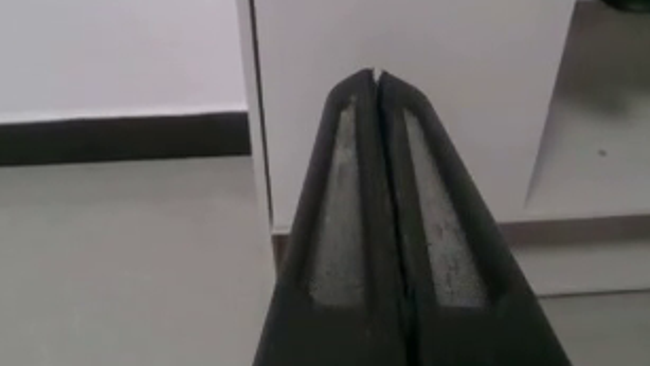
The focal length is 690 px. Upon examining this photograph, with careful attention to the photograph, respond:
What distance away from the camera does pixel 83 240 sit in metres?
0.703

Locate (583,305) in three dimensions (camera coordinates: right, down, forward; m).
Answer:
(0.247, 0.117, 0.676)

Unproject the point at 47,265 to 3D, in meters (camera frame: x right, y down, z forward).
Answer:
(-0.274, 0.081, 0.685)

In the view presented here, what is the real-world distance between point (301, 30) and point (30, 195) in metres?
0.442

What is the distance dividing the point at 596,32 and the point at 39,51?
564 mm

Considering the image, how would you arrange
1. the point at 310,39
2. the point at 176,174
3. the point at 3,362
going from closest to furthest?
the point at 310,39, the point at 3,362, the point at 176,174

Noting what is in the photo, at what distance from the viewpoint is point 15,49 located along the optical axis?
67.3cm

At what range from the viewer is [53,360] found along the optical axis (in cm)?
62.2

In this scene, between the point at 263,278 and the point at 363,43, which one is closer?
the point at 363,43

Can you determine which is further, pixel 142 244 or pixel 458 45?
pixel 142 244

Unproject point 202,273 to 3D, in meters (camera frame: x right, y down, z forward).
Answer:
(-0.121, 0.088, 0.682)

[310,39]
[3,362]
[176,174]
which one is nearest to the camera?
[310,39]

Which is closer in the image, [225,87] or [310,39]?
[310,39]

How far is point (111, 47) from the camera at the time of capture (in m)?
0.681

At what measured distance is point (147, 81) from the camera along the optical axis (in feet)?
2.334

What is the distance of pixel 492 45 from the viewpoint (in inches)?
17.93

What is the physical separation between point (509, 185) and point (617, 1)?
0.527ft

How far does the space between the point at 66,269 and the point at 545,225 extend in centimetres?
47.3

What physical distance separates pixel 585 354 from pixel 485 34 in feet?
1.118

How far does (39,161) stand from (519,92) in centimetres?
52.7

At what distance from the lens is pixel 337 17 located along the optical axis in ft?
1.415

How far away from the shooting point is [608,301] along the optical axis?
0.681m

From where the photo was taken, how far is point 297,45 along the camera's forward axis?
17.43 inches
